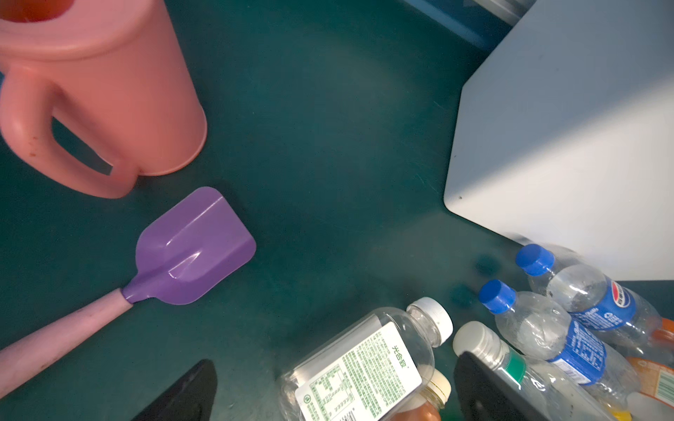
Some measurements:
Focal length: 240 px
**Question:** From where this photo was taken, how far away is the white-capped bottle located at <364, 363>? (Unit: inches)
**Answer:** 7.3 inches

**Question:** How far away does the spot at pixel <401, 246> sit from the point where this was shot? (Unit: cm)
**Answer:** 25.9 centimetres

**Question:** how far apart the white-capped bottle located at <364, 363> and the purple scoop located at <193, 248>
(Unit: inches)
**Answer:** 6.4 inches

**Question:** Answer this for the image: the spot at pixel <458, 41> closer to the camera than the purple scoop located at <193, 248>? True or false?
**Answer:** False

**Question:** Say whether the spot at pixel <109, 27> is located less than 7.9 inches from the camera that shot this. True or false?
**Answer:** True

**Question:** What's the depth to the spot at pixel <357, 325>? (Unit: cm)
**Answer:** 21.9 centimetres

